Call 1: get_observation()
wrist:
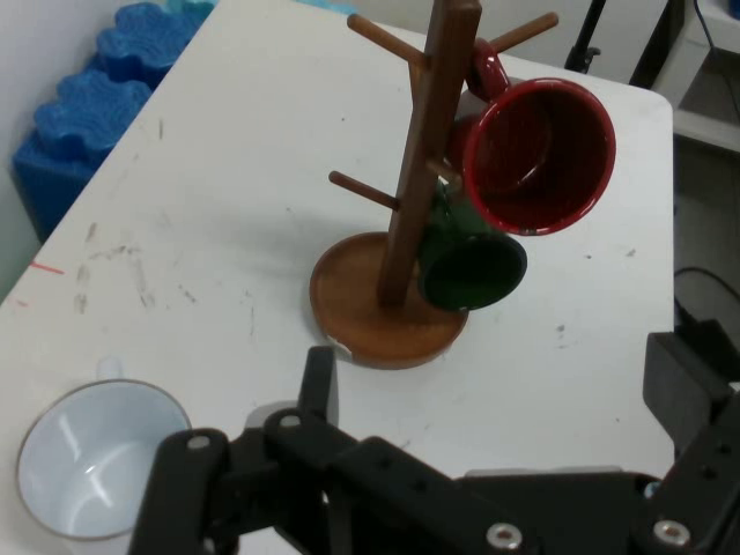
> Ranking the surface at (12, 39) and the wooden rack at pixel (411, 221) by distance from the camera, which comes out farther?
The surface at (12, 39), by depth.
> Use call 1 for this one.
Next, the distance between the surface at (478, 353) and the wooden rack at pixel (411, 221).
About 16.3 centimetres.
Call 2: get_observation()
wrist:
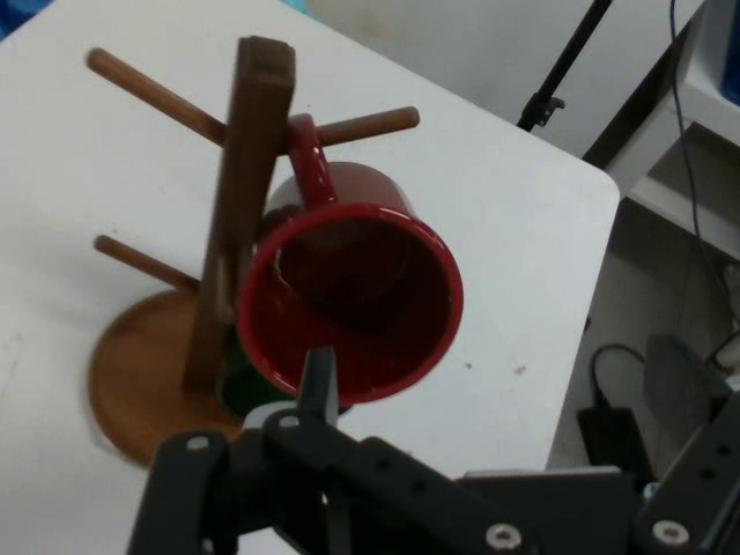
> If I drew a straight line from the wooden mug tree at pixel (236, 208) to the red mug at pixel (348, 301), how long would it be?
10.5 centimetres or so.
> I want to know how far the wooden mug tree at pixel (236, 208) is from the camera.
31.6 centimetres, roughly.
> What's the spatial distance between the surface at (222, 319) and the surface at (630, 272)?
~128.5 centimetres
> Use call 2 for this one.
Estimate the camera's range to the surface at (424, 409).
Approximately 55.8 centimetres.
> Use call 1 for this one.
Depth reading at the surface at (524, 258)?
It's about 56.0 centimetres away.
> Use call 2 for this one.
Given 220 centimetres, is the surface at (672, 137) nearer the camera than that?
yes
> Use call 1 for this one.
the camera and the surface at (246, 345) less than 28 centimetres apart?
no
